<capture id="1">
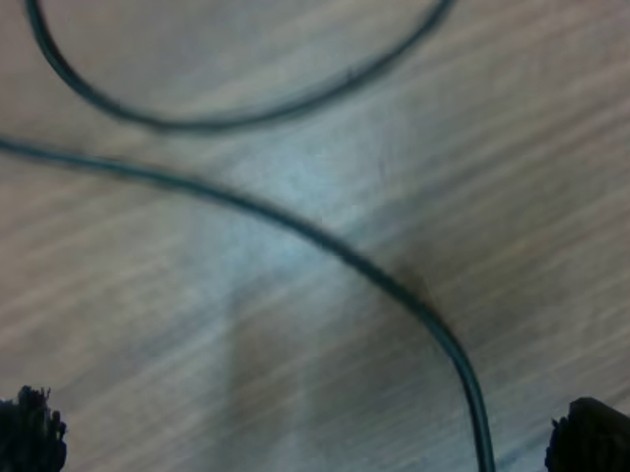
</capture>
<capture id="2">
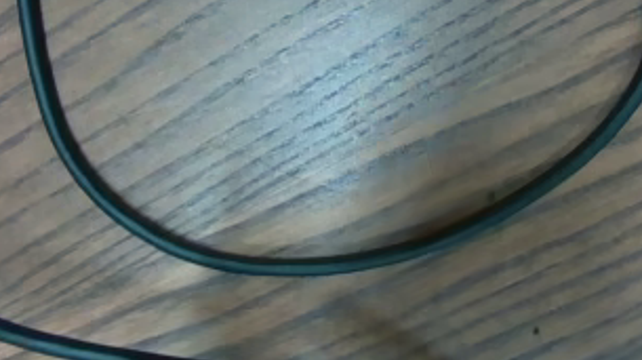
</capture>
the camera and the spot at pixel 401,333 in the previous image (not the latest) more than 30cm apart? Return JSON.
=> {"answer": false}
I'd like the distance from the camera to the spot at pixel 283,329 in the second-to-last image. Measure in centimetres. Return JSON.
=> {"answer_cm": 18.1}
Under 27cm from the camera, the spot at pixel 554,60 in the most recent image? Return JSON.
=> {"answer": true}
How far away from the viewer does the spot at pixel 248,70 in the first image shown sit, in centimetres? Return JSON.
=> {"answer_cm": 18.2}
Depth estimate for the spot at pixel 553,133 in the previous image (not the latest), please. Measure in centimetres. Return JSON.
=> {"answer_cm": 17.2}
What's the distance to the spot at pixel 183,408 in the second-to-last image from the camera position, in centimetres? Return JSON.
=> {"answer_cm": 18.4}
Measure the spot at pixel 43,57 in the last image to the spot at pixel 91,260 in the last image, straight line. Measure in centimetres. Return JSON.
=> {"answer_cm": 5.5}
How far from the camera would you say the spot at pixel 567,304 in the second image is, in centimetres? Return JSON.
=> {"answer_cm": 17.1}
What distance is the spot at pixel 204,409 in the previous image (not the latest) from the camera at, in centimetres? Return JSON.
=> {"answer_cm": 18.3}
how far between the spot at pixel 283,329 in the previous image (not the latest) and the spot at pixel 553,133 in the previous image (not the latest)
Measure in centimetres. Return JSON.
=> {"answer_cm": 11.4}
